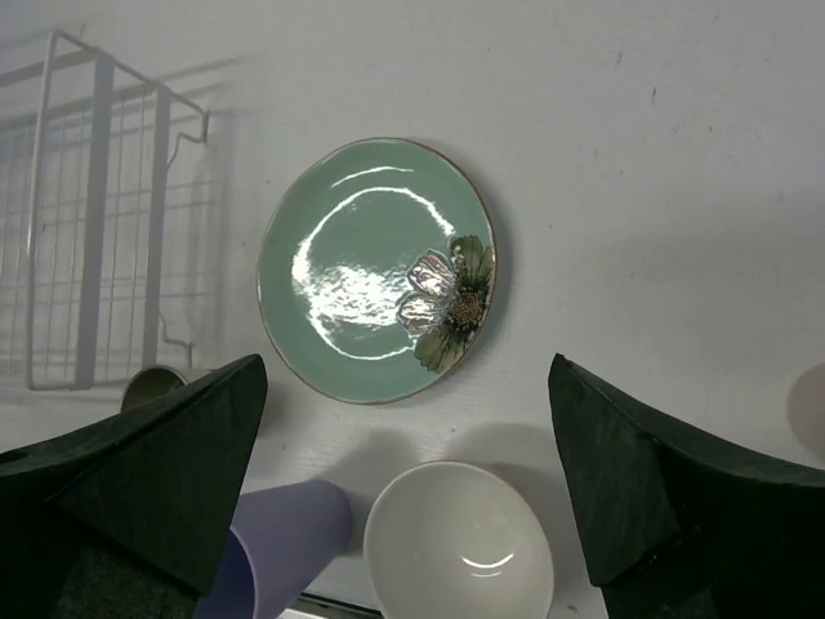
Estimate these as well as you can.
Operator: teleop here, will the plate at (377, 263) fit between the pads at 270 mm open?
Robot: yes
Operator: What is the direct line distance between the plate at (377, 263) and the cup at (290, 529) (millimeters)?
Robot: roughly 195 mm
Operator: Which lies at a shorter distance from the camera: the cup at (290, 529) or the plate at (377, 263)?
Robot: the cup
